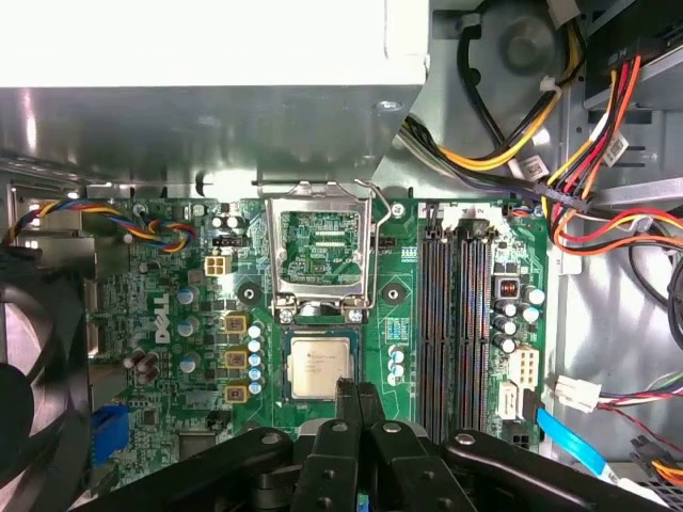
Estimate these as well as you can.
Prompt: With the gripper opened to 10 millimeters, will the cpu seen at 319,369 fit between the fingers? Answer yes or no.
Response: no

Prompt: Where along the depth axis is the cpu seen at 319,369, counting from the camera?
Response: Around 0.219 meters.

